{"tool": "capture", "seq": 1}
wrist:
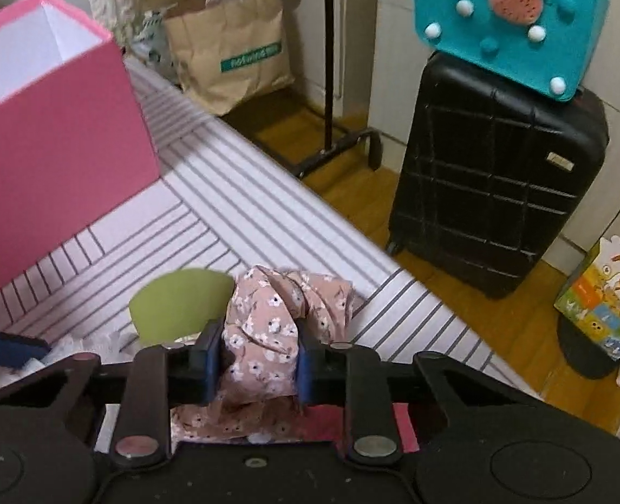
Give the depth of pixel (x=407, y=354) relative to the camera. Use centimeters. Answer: As far as I can tell, pixel (x=407, y=354) is 19.1 cm from the camera.
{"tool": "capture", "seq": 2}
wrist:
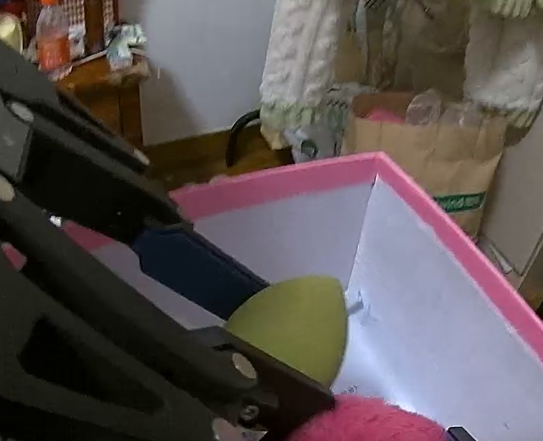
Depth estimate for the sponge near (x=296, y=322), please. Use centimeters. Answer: In camera coordinates, the sponge near (x=296, y=322) has a depth of 13.5 cm.
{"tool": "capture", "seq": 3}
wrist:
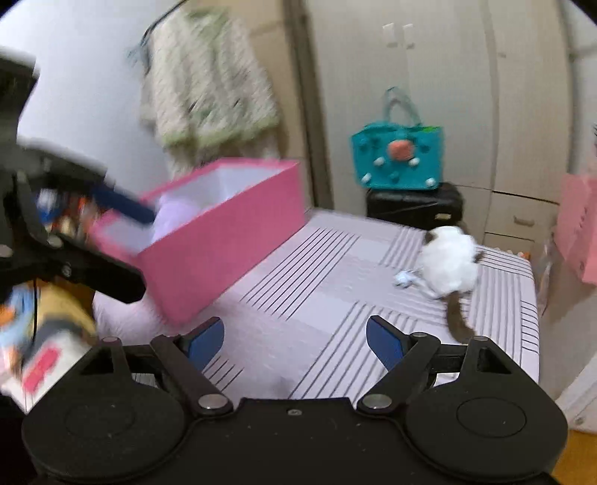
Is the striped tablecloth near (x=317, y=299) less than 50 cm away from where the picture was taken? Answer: yes
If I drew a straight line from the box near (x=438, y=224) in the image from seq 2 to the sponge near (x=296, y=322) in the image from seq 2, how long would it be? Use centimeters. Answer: The distance of the box near (x=438, y=224) in the image from seq 2 from the sponge near (x=296, y=322) in the image from seq 2 is about 9.1 cm.
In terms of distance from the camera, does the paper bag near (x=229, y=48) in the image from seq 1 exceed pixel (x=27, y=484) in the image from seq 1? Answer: yes
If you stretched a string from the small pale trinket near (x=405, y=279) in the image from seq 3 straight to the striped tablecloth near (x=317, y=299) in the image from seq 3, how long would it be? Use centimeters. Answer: A straight line from the small pale trinket near (x=405, y=279) in the image from seq 3 to the striped tablecloth near (x=317, y=299) in the image from seq 3 would be 10.4 cm long.
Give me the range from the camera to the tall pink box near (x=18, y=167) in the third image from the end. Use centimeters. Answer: The tall pink box near (x=18, y=167) in the third image from the end has a depth from the camera of 16.6 cm.
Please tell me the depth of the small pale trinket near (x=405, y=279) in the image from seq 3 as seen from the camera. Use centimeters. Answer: The range from the camera to the small pale trinket near (x=405, y=279) in the image from seq 3 is 30.3 cm.
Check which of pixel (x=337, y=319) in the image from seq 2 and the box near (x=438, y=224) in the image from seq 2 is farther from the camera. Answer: Between pixel (x=337, y=319) in the image from seq 2 and the box near (x=438, y=224) in the image from seq 2, the object deeper in the scene is the box near (x=438, y=224) in the image from seq 2.
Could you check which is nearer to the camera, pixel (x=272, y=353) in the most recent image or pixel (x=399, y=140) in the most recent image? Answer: When pixel (x=272, y=353) in the most recent image and pixel (x=399, y=140) in the most recent image are compared by distance to the camera, the closer is pixel (x=272, y=353) in the most recent image.
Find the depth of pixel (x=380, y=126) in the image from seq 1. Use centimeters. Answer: The depth of pixel (x=380, y=126) in the image from seq 1 is 103.3 cm.
